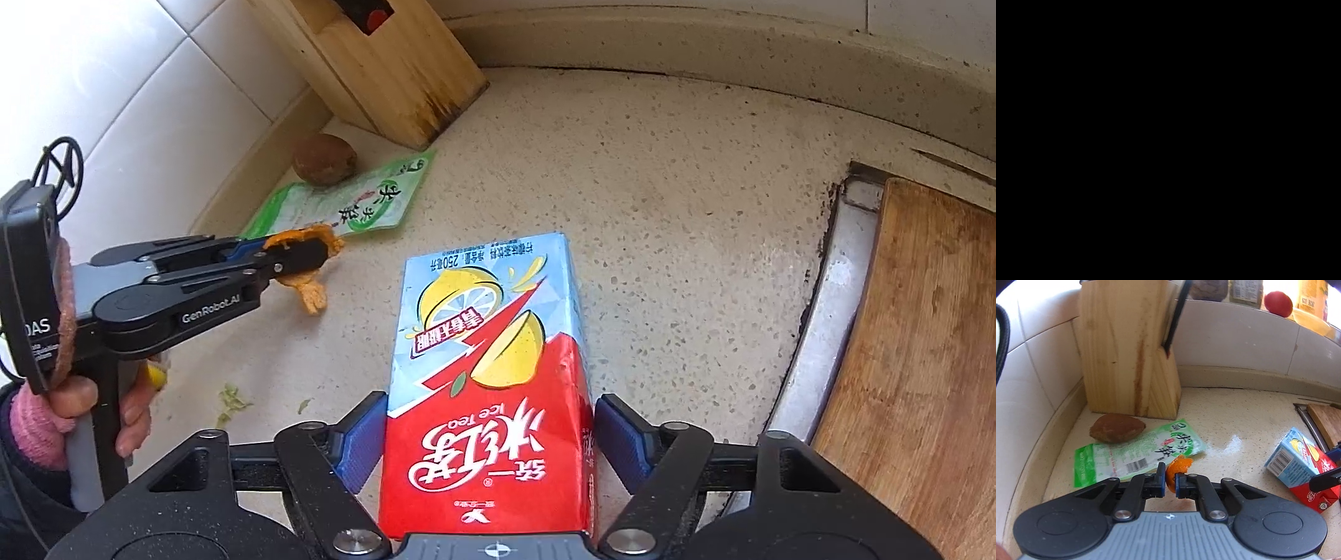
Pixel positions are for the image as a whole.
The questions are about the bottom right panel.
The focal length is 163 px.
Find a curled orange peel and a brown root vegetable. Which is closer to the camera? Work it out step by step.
Curled orange peel: pixel (1179, 467), depth ~ 12.9 cm
Brown root vegetable: pixel (1116, 427), depth ~ 19.9 cm
Compare the depths: 12.9 < 19.9
Closer to the camera: curled orange peel
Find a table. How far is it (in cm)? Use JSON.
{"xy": [1233, 420], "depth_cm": 24.2}
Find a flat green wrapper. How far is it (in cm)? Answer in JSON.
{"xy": [1136, 454], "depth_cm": 20.2}
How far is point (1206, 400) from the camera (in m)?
0.278
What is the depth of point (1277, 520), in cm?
5.0
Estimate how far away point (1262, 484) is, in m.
0.165
